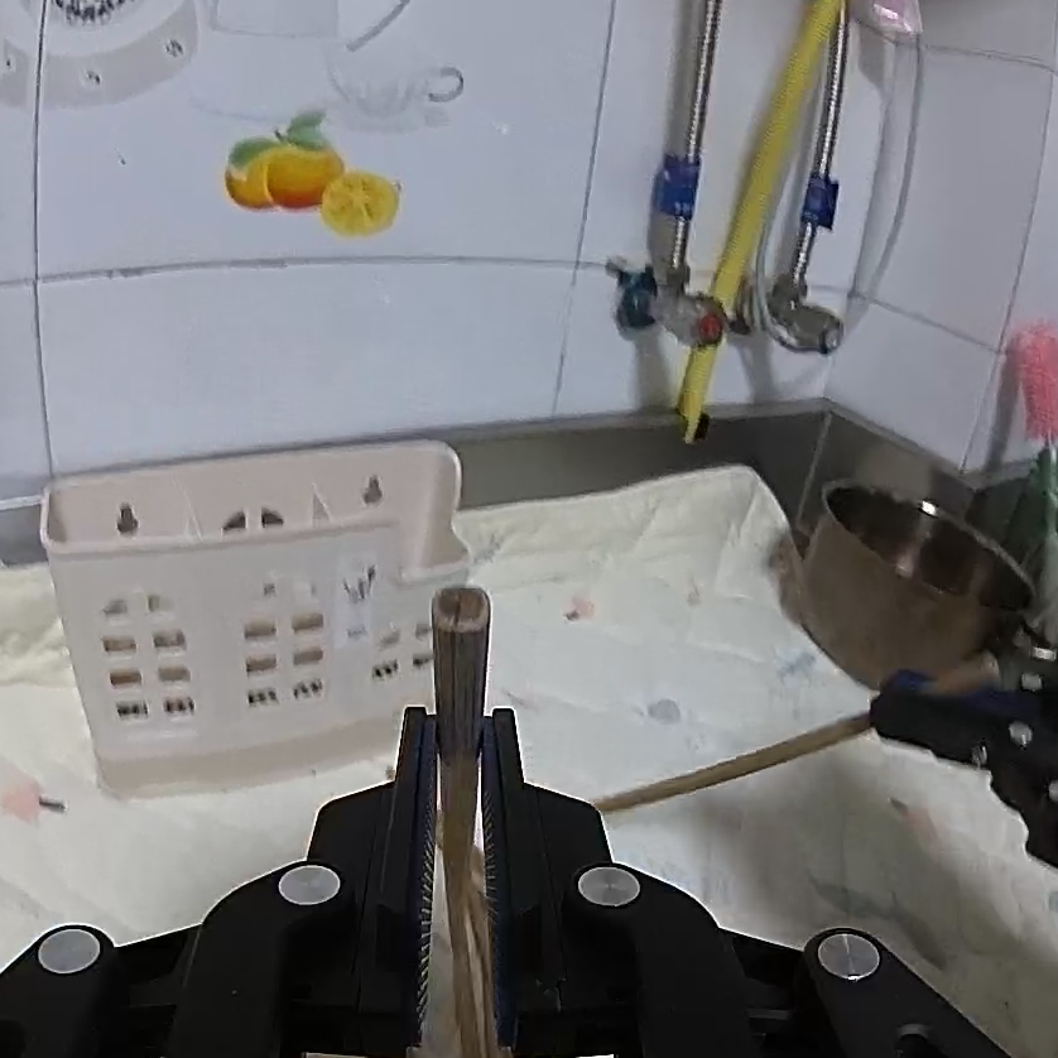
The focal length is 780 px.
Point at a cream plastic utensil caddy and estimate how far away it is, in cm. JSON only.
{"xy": [246, 611], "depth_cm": 31.7}
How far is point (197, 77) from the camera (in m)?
0.323
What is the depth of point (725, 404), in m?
0.616
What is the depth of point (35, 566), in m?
0.359
